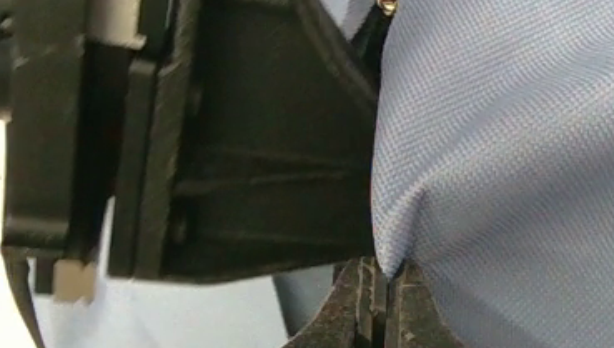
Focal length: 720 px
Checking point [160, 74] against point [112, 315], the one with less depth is point [160, 74].
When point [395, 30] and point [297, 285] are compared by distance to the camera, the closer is point [395, 30].
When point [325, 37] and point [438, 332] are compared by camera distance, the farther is point [325, 37].
